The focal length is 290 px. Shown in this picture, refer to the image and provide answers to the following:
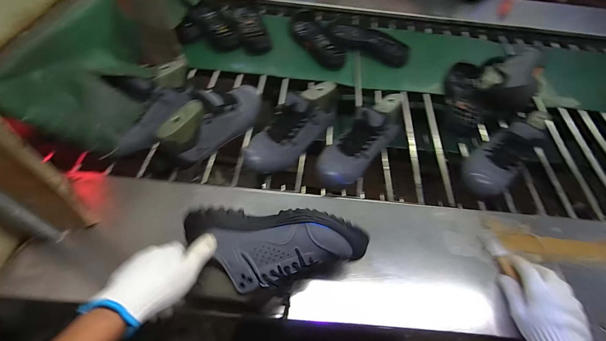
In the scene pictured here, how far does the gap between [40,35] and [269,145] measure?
442 mm

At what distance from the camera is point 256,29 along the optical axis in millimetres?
960

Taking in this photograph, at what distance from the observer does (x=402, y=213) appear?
59.7 cm

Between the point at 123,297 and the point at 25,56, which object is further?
the point at 25,56

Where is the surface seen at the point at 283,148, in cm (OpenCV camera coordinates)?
(-4.3, -5.0, 63.9)

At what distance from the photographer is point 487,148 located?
0.689 meters

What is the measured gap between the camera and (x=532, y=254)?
0.576 metres

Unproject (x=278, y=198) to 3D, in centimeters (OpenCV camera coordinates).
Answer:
(-4.9, 5.7, 58.6)

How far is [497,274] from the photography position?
532 mm

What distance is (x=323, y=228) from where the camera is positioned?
1.429 ft

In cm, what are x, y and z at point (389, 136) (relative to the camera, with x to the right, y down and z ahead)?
(20.1, -8.0, 66.6)

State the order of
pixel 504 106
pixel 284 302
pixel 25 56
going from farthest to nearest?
pixel 504 106, pixel 25 56, pixel 284 302

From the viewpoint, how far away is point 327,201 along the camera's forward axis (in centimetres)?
61.1

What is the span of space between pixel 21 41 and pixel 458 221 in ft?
2.803

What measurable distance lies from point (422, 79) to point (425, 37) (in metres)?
0.166

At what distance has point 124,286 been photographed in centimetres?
34.8

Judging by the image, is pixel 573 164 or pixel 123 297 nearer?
pixel 123 297

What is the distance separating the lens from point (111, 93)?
1.903 ft

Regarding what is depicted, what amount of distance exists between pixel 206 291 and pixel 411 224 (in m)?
0.411

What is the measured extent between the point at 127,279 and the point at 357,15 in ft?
3.696

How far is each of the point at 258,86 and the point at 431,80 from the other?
0.677m

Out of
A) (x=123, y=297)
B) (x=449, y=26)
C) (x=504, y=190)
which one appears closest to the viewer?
(x=123, y=297)

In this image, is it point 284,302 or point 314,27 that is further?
point 314,27
